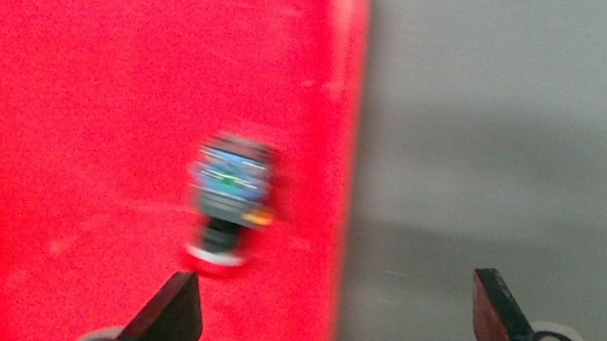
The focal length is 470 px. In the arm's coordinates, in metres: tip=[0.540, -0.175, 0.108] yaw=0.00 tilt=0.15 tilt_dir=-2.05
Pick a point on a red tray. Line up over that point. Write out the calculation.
Red tray: at (140, 35)
Where the gripper would land: (363, 188)
Offset right in the picture ≈ -0.123 m
Offset up in the picture ≈ 0.091 m
Picture right, in the arm's axes = (cos(yaw), sin(yaw)) = (cos(0.00), sin(0.00)) = (1.000, 0.000)
Picture up, in the arm's axes = (-sin(yaw), cos(yaw)) = (0.000, 1.000)
Move = offset right × picture right + offset up × picture up = -0.123 × (1.000, 0.000) + 0.091 × (0.000, 1.000) = (-0.123, 0.091) m
Target = tip + move = (0.540, -0.175) + (-0.123, 0.091) = (0.417, -0.084) m
Distance to move = √((-0.123)² + 0.091²) = 0.153 m
Lined up to begin with (within 0.02 m)? 0.153 ≥ 0.02, so no
